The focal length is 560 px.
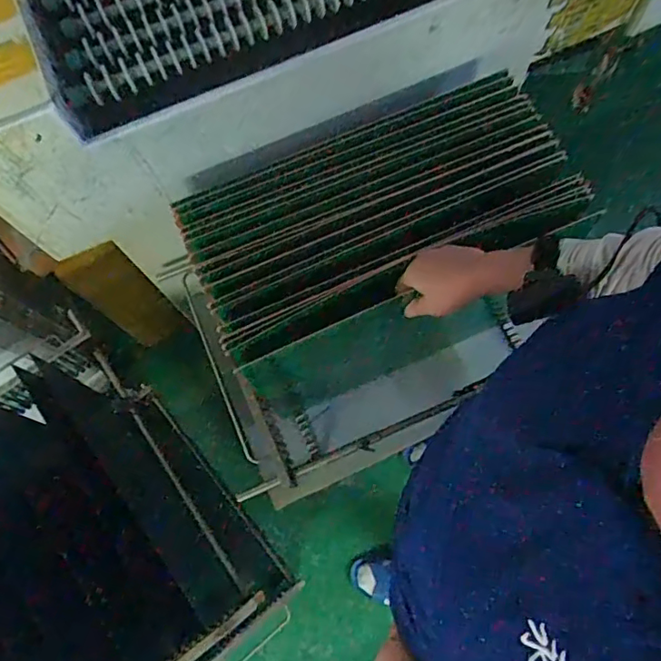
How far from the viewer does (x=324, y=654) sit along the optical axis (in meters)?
1.435

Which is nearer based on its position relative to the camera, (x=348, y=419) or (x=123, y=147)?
(x=123, y=147)

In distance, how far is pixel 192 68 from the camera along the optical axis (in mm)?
772

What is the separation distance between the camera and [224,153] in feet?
2.680

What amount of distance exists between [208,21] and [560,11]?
0.509m

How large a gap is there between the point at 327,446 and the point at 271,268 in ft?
1.498

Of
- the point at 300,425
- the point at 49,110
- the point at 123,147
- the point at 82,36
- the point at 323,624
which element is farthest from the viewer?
the point at 323,624

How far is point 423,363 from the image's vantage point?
1.094m

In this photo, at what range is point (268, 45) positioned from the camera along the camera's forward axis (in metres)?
0.809

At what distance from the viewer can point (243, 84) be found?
0.705m

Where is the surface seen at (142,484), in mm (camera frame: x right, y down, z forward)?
(-398, 325, 1181)

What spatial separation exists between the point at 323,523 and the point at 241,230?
103.6cm

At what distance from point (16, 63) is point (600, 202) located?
2.382ft

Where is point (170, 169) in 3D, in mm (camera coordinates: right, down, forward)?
(-226, -228, 790)

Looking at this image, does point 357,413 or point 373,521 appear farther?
point 373,521

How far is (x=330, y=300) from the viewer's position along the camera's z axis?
0.722 m

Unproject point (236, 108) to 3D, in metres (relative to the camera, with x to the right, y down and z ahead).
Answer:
(-0.124, -0.294, 0.740)

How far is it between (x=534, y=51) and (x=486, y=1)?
18.7 cm

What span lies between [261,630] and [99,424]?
0.581 meters

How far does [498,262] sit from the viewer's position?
658 mm

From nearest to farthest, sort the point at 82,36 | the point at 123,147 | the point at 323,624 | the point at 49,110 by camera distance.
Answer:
the point at 49,110, the point at 123,147, the point at 82,36, the point at 323,624

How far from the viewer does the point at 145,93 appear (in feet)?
2.511
